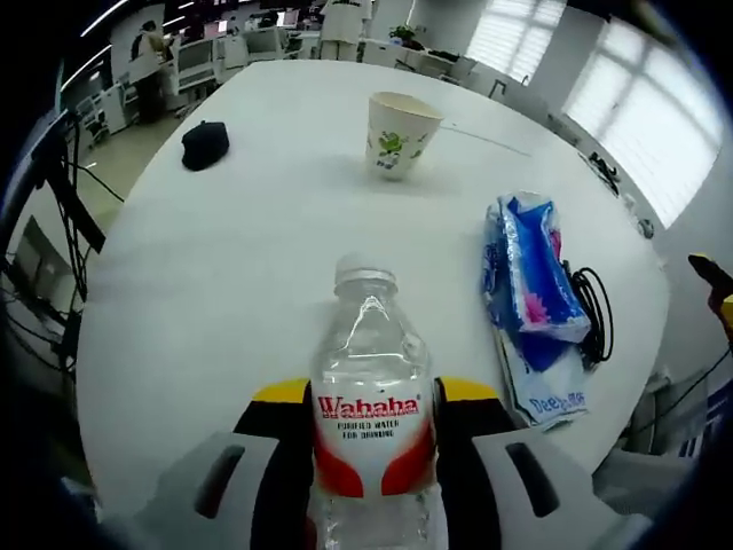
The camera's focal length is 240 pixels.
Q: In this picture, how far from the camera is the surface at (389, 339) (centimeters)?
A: Roughly 9.8 cm.
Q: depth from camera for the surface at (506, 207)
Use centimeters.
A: I'd say 19.6 cm.
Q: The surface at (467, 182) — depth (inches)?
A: The depth is 11.1 in.
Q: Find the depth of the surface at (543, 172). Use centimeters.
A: It's 41.8 cm away.
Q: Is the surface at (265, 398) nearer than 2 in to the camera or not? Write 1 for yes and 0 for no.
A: 0
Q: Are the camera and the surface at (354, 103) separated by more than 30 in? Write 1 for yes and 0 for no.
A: 0
